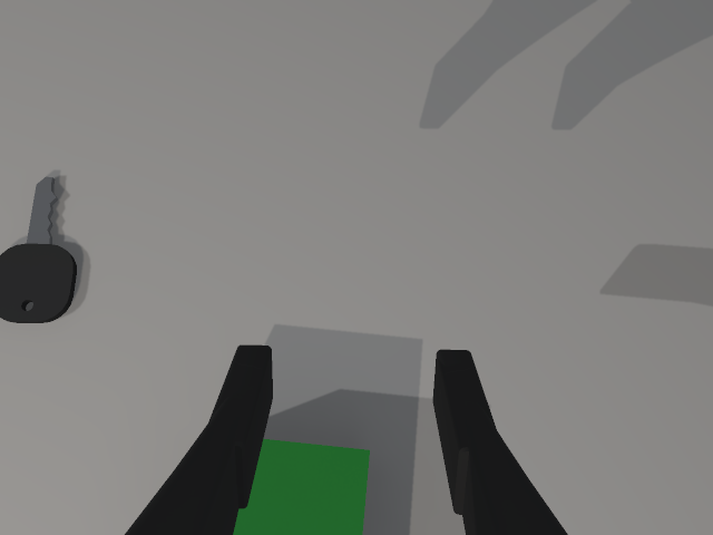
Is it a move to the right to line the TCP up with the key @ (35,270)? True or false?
false
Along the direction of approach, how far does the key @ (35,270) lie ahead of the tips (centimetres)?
About 7.9 cm along the axis.
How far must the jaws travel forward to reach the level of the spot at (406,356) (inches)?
It's 2.6 in.
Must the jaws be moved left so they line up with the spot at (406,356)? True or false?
false
